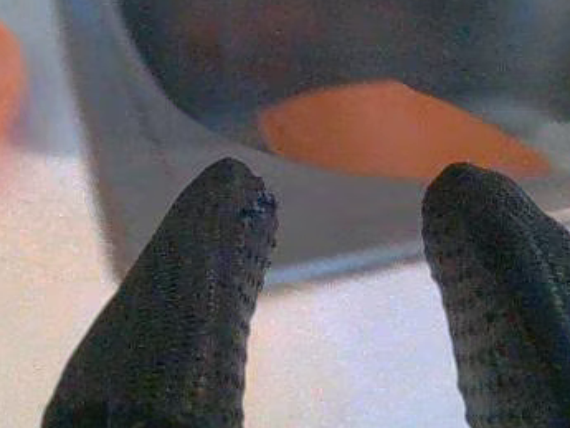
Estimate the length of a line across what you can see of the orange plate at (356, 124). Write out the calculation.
True span: about 19.7 cm
Edges: (260, 115), (520, 141)
Span in pixels = sqrt((520 - 260)^2 + (141 - 115)^2) = 261 px
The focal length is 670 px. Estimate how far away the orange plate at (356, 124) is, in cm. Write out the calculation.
Distance from the camera = focal length * true span / span in pixels = 670 * 19.7 / 261 = 50.6 cm
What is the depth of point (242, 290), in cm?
7.6
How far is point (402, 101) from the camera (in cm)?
53.5
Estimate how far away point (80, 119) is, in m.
0.260
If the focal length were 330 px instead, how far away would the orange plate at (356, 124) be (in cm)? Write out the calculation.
Distance from the camera = focal length * true span / span in pixels = 330 * 19.7 / 261 = 24.9 cm
